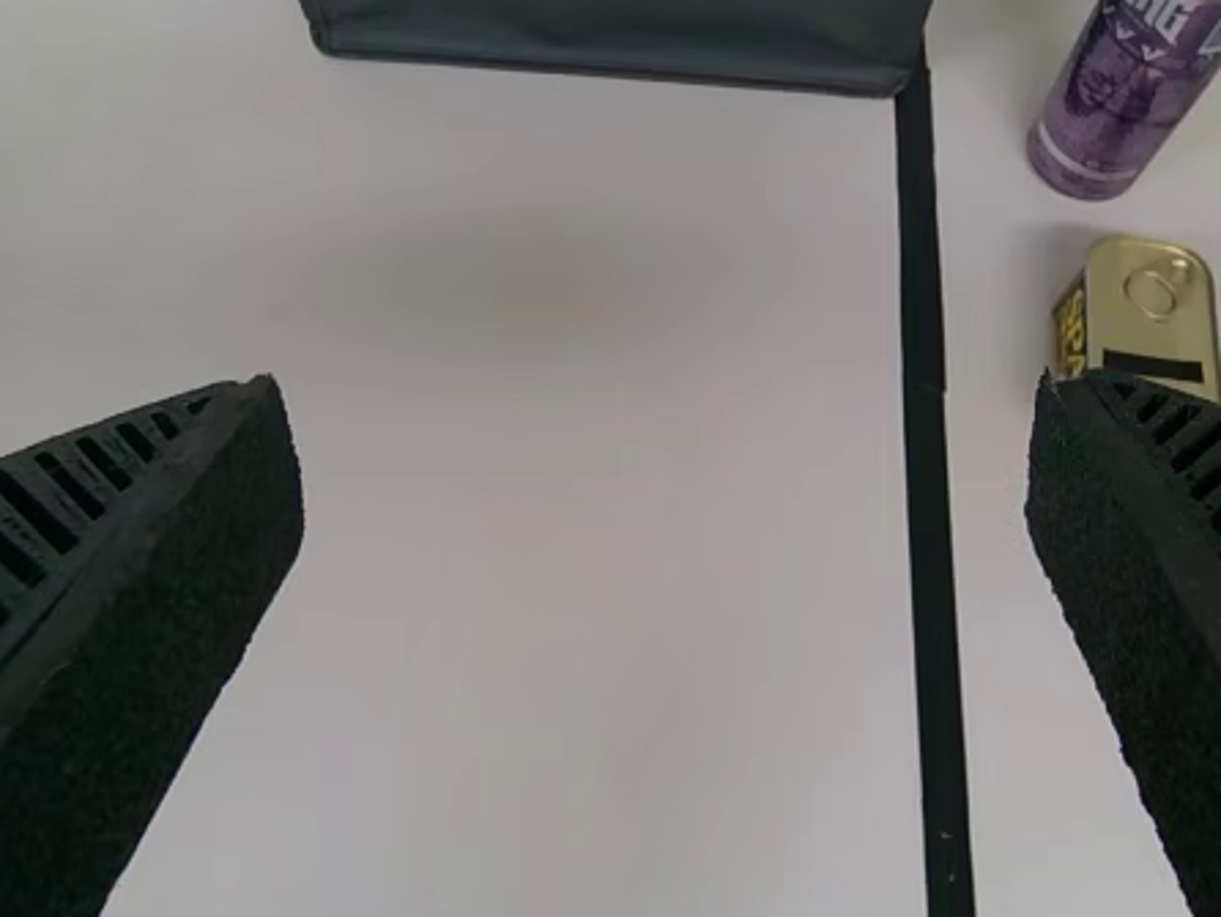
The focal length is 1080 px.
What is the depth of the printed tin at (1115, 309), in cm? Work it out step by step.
Real size ≈ 6.4 cm
Edges: (1058, 302), (1216, 324)
Size in pixels = √((1216 - 1058)² + (324 - 302)²) = 160 px
Depth = focal length · real size / size in pixels = 1080 · 6.4 / 160 = 43.2 cm
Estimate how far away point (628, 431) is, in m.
0.455
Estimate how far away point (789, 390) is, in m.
0.469
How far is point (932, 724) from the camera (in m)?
0.414
